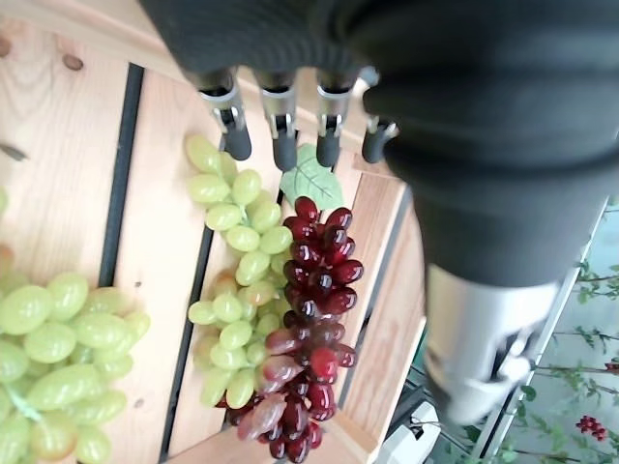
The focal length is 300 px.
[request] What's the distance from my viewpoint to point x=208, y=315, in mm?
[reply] Around 226 mm.
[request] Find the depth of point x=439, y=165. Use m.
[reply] Looks like 0.055 m.
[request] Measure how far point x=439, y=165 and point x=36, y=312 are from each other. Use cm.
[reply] Best guess: 18.7 cm.
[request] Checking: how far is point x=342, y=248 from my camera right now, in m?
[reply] I'd estimate 0.212 m.
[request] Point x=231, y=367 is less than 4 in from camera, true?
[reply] No.
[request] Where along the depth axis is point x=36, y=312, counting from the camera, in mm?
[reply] The depth is 146 mm.
